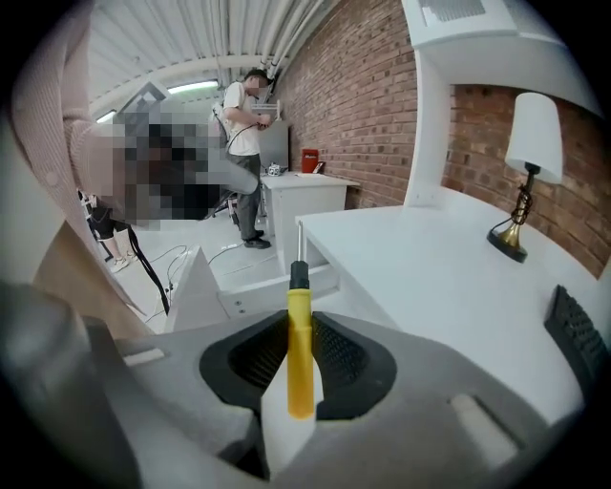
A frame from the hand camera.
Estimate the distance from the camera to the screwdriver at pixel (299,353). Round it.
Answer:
Roughly 10 cm.
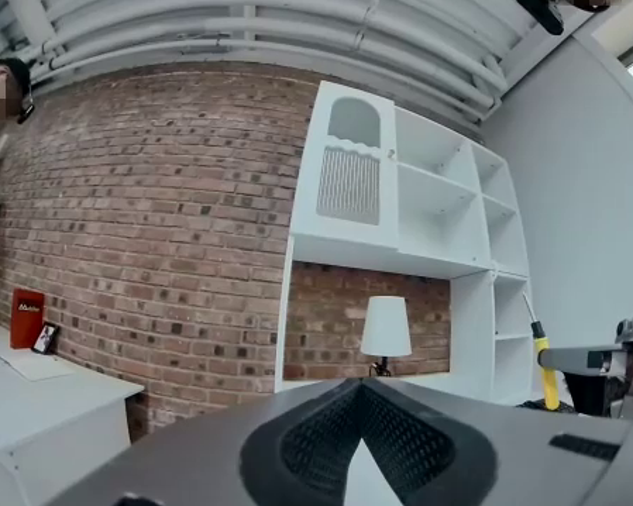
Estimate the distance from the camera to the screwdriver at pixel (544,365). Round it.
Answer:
Roughly 14 cm.
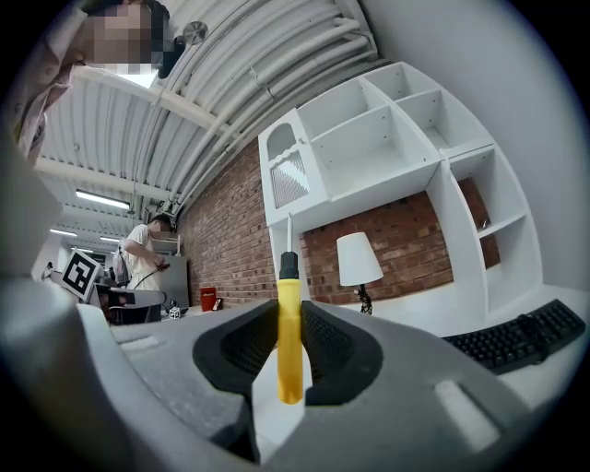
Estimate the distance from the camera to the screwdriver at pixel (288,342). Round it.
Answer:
Roughly 10 cm.
